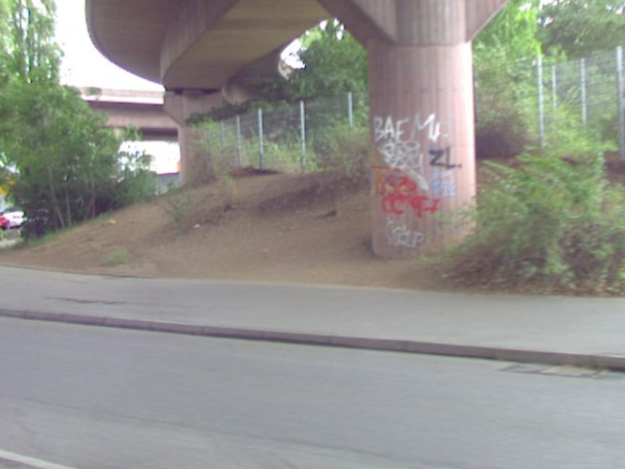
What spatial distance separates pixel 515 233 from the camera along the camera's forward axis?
1427cm

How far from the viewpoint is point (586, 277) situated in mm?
14191

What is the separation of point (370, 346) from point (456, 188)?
785 centimetres

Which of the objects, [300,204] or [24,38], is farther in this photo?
[24,38]

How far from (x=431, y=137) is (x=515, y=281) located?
13.1 feet

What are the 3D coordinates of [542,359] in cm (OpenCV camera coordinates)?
(220, 116, 936)

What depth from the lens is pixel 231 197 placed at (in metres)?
25.2

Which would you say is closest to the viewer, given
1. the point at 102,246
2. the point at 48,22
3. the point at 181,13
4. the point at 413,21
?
the point at 413,21

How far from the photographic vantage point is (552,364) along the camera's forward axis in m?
9.09

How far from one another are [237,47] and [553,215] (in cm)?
2591

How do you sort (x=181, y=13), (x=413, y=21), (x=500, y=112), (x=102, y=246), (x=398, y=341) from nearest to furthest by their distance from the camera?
(x=398, y=341) → (x=413, y=21) → (x=500, y=112) → (x=102, y=246) → (x=181, y=13)

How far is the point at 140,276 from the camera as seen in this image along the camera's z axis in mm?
19070

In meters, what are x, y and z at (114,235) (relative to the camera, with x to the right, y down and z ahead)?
(-5.63, 0.03, 26.26)

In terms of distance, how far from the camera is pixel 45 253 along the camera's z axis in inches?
1047

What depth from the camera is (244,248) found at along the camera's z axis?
2044cm

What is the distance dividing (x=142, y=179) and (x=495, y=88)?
13.3m

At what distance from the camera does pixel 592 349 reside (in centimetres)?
913

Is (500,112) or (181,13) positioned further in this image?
(181,13)

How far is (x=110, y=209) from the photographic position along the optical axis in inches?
1336

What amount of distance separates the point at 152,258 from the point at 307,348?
1198 cm

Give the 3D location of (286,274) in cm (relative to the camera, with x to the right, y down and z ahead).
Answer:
(-50, 72, 1747)

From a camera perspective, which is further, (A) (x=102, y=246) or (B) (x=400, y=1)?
(A) (x=102, y=246)

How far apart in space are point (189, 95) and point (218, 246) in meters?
39.5
